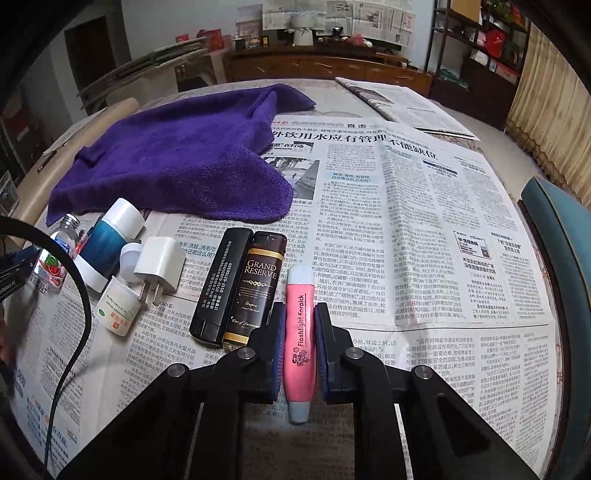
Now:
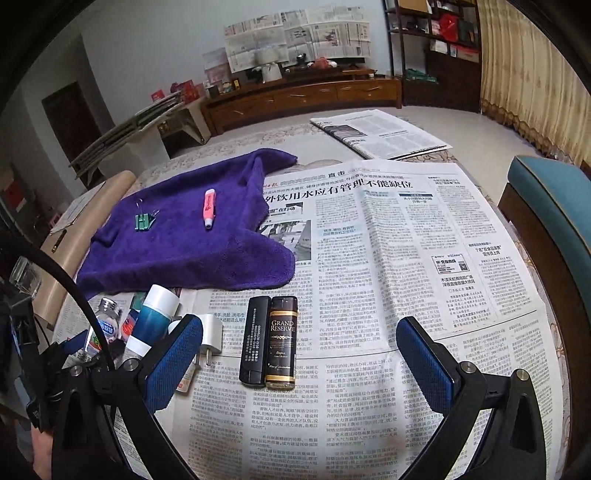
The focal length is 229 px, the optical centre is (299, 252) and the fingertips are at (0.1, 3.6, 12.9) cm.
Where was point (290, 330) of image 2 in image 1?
[270, 276]
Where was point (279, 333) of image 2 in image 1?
[255, 278]
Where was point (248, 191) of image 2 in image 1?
[255, 117]
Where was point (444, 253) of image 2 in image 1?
[467, 233]
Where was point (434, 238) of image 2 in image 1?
[457, 214]
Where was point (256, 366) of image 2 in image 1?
[215, 317]
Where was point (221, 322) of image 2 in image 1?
[184, 254]
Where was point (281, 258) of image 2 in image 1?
[276, 189]
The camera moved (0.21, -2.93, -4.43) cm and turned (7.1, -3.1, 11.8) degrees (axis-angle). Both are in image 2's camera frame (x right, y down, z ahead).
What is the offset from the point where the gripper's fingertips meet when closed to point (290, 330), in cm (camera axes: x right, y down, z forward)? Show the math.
Same point in image 1: (270, 276)
Lens distortion: too large to triangulate
Depth: about 17.3 cm
Right of the camera: about -0.7 cm
Down from the camera: about 6.2 cm
Offset = (right, down, depth) - fingertips = (-0.7, 6.2, 17.3) - (0.1, 3.6, 12.9) = (-0.8, 2.6, 4.4) cm
Would closing now pinch that exact spot? no
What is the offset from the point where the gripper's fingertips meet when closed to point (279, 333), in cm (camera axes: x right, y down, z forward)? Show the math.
Same point in image 1: (255, 278)
Lens distortion: too large to triangulate
Depth: about 17.2 cm
Right of the camera: about -1.6 cm
Down from the camera: about 6.4 cm
Offset = (right, down, depth) - fingertips = (-1.6, 6.4, 17.2) - (0.1, 3.6, 12.9) = (-1.7, 2.8, 4.3) cm
Would closing now pinch that exact spot? no
